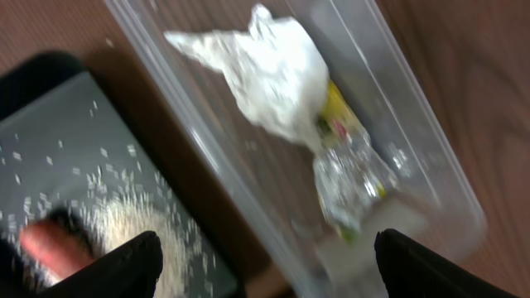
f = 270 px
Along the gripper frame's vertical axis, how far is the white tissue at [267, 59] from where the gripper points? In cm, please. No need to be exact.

4 up

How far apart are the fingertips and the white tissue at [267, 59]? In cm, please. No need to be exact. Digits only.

18

